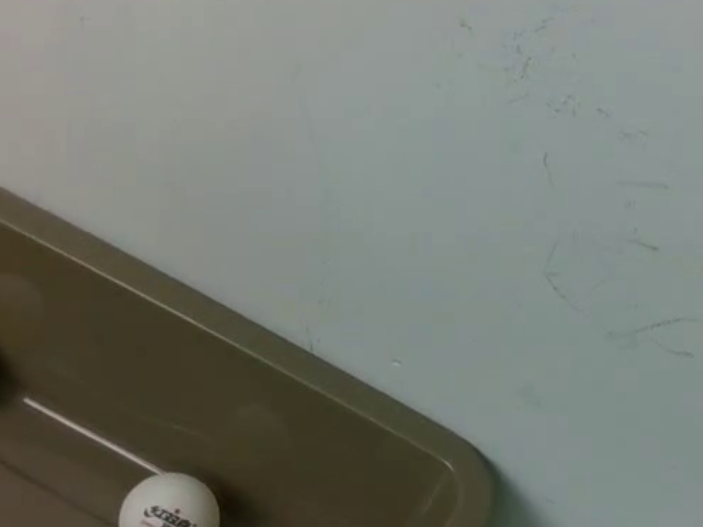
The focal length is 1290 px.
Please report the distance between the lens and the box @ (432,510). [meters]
Around 0.520 m.
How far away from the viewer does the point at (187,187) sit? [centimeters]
The camera is 52.6 cm from the point at (187,187).
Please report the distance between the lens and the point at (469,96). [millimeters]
It's about 411 mm away.
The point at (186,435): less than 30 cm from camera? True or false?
false
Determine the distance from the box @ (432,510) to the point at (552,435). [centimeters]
6.2 cm
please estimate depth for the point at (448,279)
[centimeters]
I'd say 47.1 cm.
